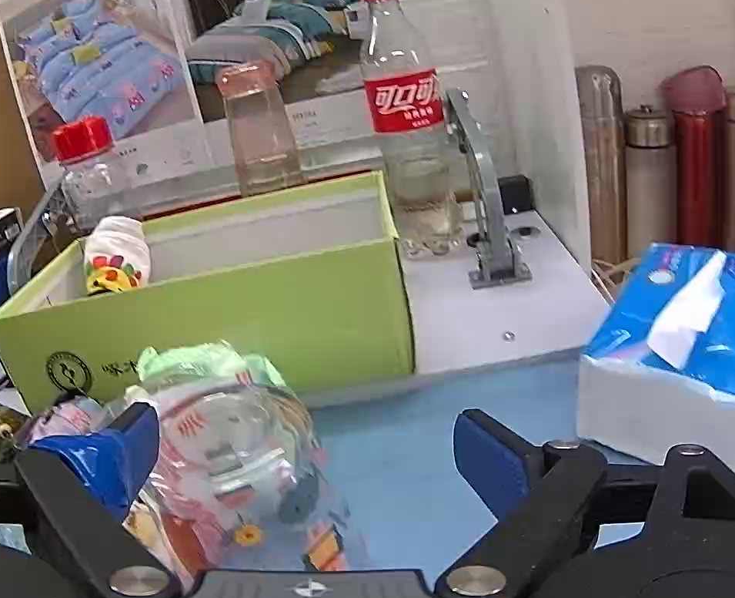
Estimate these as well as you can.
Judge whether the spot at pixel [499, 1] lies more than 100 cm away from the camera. Nope
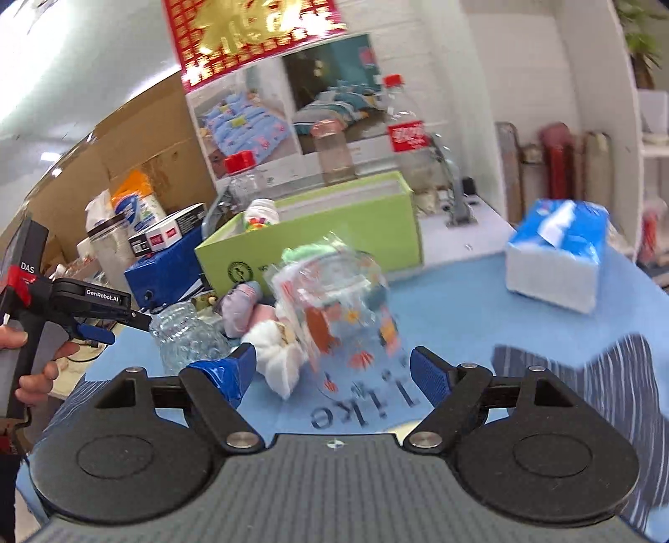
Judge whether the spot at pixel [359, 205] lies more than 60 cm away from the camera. Nope
